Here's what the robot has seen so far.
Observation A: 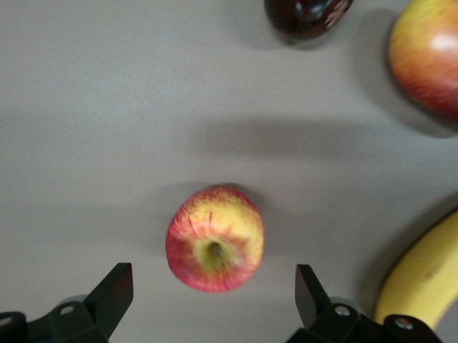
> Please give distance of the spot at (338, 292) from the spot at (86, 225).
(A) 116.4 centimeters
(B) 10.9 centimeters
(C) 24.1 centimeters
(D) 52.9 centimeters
C
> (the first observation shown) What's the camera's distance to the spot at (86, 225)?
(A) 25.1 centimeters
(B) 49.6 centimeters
A
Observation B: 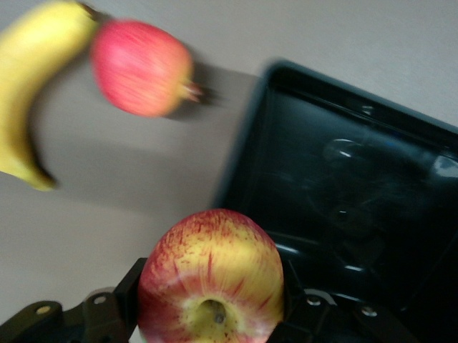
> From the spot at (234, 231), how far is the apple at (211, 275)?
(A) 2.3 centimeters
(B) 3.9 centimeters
A
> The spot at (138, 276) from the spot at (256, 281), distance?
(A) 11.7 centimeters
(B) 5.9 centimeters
B
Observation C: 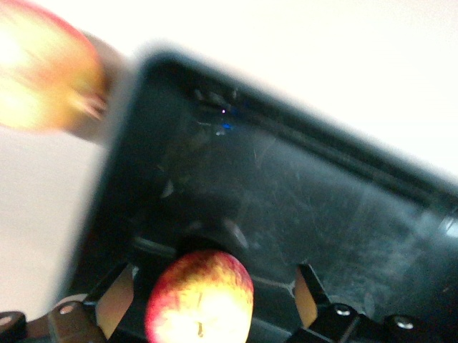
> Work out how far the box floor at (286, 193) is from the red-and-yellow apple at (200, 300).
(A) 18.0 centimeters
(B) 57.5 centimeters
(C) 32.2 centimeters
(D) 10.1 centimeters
D
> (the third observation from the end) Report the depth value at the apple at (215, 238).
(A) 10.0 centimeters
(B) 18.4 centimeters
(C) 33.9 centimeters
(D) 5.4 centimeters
B
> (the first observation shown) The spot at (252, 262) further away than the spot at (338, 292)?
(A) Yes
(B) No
B
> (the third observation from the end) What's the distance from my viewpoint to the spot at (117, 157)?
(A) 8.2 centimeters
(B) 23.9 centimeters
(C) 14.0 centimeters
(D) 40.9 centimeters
B
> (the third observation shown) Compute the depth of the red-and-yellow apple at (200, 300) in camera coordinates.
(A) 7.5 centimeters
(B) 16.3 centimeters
B
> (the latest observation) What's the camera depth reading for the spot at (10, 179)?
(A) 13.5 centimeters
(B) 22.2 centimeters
B
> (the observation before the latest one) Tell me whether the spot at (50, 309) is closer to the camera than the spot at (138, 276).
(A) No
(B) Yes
B
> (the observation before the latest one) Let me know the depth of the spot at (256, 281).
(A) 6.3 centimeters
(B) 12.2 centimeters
B
